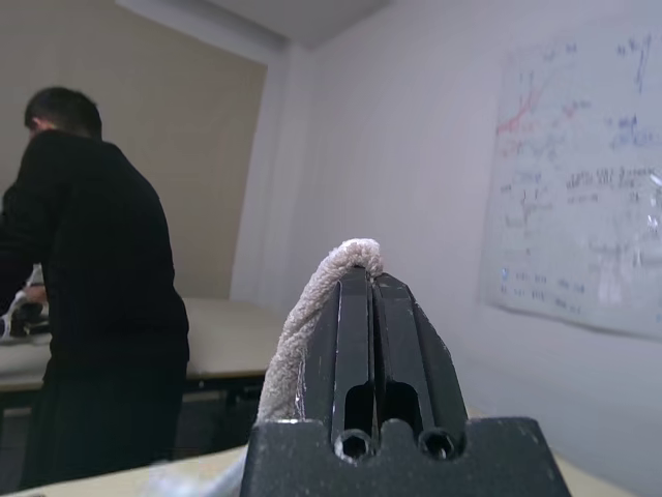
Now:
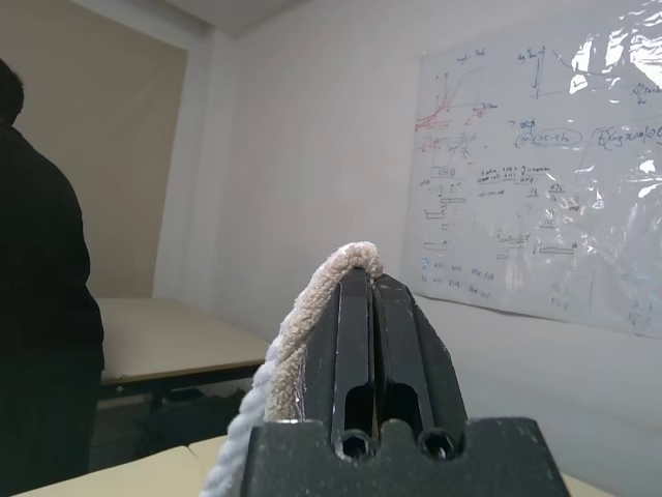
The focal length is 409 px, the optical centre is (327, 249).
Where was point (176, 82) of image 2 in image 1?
[255, 94]
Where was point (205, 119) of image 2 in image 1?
[281, 129]
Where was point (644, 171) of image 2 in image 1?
out of view
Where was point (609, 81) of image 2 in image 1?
out of view
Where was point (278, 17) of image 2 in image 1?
[354, 26]
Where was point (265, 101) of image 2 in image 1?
[339, 110]
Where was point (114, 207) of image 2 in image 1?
[197, 213]
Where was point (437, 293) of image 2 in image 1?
[518, 305]
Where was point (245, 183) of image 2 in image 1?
[319, 190]
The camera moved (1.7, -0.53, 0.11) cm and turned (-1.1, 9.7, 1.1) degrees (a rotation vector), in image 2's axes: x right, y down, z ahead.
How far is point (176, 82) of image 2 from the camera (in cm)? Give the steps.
Match in image 1: (255, 94)
Lens distortion: small
With the camera's turn undone = (255, 94) rotated by (1.1, -9.7, -1.1) degrees = (177, 80)
Parallax in y = 80 − 82 = -2 px, too small to triangulate
Estimated depth ≈ 271.6 cm
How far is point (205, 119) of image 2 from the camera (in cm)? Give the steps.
Match in image 1: (281, 129)
Lens distortion: small
With the camera's turn undone = (281, 129) rotated by (1.1, -9.7, -1.1) degrees = (206, 118)
Parallax in x = 206 − 205 = 1 px, too small to triangulate
Estimated depth ≈ 286.3 cm
